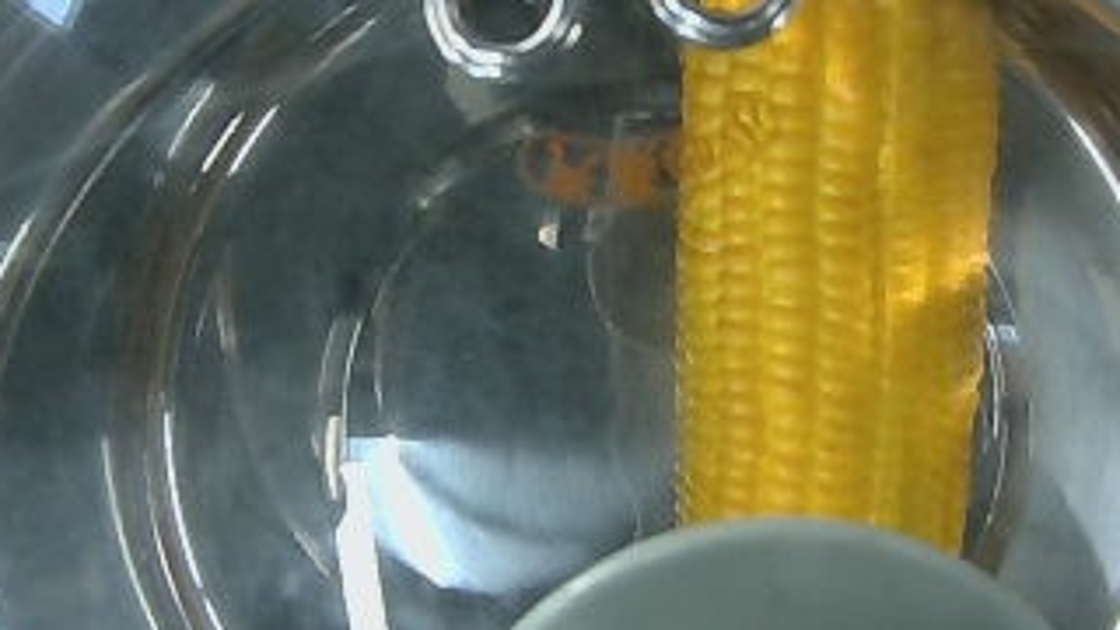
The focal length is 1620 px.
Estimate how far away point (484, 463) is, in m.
0.280
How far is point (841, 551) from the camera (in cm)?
16.6
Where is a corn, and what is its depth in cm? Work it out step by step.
Location: (834, 134)
Edges: (681, 238), (985, 249)
Apparent span = √((985 - 681)² + (249 - 238)²) = 304 px
Real span ≈ 5.0 cm
Distance = focal length × real span / apparent span = 1620 × 5.0 / 304 = 26.6 cm
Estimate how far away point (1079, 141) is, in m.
0.257
